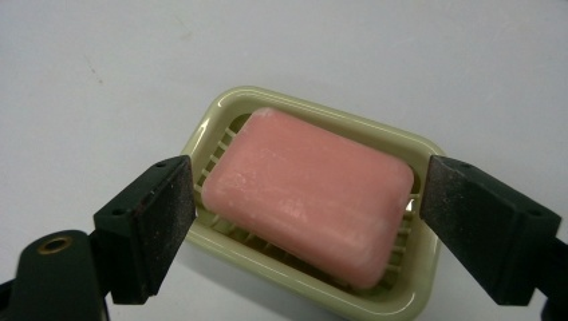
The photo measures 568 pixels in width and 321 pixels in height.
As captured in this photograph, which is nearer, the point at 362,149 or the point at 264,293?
the point at 362,149

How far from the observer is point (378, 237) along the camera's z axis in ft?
0.357

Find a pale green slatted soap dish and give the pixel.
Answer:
(255, 102)

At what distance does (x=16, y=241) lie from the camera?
16.4 cm

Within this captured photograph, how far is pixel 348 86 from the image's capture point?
0.189 m

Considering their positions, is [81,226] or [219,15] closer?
[81,226]

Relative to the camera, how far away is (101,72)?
0.212 m

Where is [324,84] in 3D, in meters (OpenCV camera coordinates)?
(0.027, -0.050, 0.191)

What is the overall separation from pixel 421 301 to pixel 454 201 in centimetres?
4.8

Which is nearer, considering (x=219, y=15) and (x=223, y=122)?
(x=223, y=122)

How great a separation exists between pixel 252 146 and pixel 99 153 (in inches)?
4.72

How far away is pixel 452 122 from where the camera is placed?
172 millimetres

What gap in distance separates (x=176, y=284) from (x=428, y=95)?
0.181 metres

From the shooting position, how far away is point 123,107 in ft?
0.646

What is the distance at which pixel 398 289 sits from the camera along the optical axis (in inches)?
4.40

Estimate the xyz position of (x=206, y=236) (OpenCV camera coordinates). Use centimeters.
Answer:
(-3.3, 3.3, 12.5)

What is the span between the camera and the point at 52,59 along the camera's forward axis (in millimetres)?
222

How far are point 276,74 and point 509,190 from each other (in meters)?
0.155
